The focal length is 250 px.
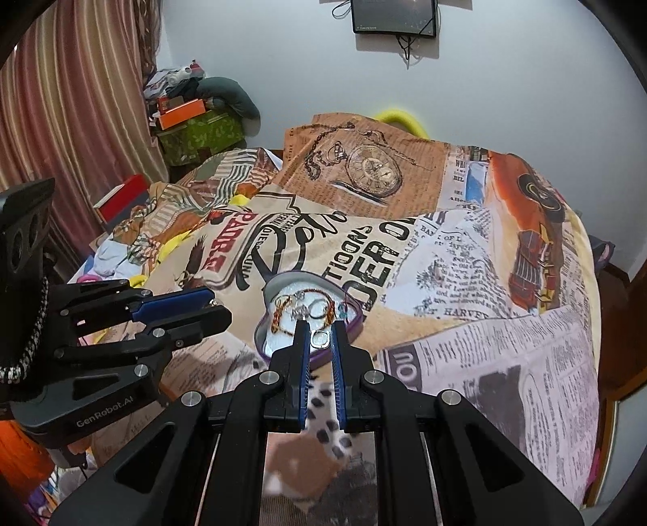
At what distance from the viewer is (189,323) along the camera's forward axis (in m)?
0.128

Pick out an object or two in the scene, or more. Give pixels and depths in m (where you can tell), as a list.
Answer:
- curtain (72,101)
- dark screen (394,15)
- tin (265,323): 0.233 m
- small silver ring (320,339)

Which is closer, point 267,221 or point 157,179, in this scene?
point 267,221

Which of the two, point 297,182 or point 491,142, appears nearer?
point 297,182

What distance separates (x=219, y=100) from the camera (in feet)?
3.931

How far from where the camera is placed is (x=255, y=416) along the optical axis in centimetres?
6.1

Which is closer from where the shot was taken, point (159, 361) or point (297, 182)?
point (159, 361)

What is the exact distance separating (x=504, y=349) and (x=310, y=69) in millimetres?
1508

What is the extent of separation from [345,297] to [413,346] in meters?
0.079

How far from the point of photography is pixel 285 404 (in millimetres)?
70

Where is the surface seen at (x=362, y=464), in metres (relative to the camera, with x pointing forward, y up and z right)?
(0.132, -0.137, 0.033)

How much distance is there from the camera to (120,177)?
1.232m

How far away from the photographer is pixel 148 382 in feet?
0.263

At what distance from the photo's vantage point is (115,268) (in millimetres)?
585

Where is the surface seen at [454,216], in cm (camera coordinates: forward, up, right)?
(34.1, 7.9, 21.6)

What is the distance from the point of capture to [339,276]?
28.9 cm

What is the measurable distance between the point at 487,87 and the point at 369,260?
4.025ft

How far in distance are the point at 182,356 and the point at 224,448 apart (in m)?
0.214
